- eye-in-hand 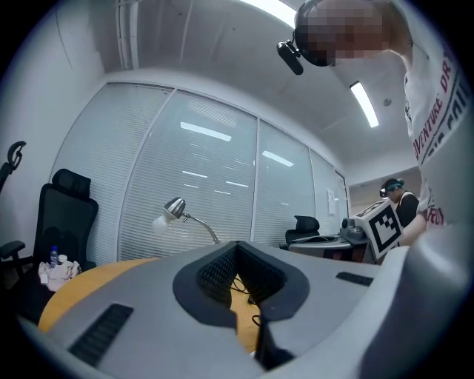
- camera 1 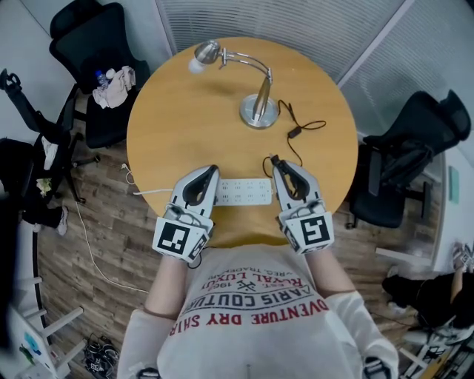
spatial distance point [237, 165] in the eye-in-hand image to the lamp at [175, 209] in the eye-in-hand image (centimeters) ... 83.8
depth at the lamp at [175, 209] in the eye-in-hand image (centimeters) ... 29.9
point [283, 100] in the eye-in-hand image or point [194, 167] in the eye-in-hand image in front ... point [194, 167] in the eye-in-hand image
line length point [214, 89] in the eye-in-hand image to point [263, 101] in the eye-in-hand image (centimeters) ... 81.1
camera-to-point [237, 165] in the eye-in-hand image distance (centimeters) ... 106.7
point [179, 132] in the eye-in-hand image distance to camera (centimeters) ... 90.4
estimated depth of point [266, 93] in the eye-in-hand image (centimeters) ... 163.0
